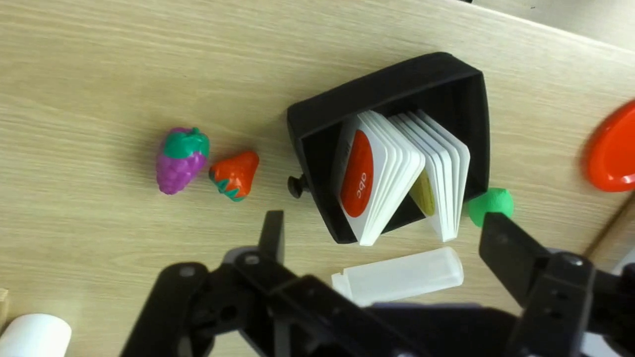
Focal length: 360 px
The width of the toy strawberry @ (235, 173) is 4 centimetres.
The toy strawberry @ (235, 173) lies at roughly 35 centimetres from the camera.
